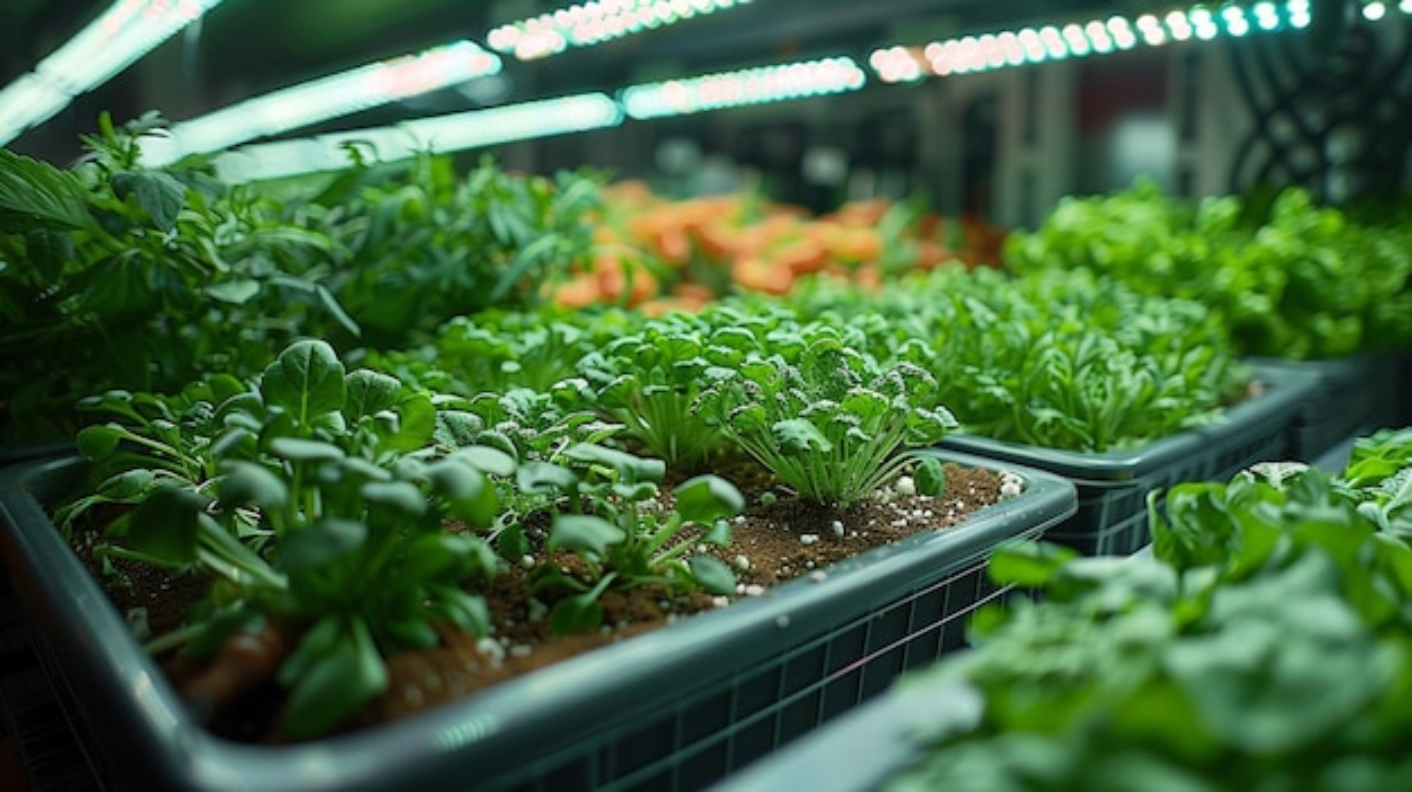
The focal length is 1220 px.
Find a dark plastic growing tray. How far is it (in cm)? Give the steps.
Location: (1158, 461)
Opposite edges: (946, 447), (1298, 416)
Size in the image = sqrt((1298 - 946)**2 + (447 - 416)**2) = 353 px
True size ~ 32.0 cm
Distance from the camera = focal length * true size / size in the image = 1220 * 32.0 / 353 = 110.6 cm
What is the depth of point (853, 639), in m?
0.835
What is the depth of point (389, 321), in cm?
133.5
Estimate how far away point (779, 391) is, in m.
0.946
